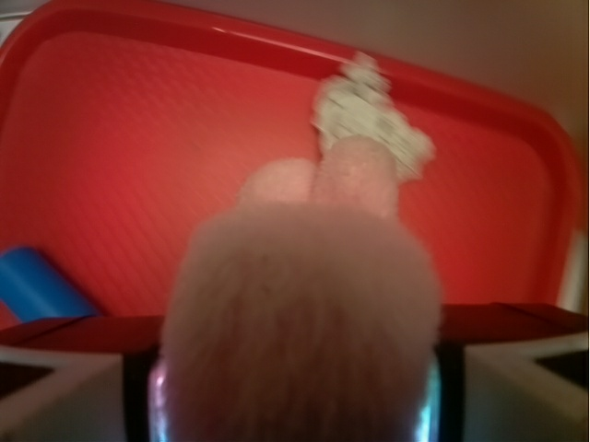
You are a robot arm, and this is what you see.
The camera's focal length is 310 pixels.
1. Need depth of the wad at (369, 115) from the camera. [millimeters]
226 millimeters
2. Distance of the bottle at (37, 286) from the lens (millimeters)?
193 millimeters
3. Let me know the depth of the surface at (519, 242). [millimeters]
240 millimeters
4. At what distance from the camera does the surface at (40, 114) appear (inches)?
8.4 inches
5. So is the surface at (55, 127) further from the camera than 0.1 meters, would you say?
yes
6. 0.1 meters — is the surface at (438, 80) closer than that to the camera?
no
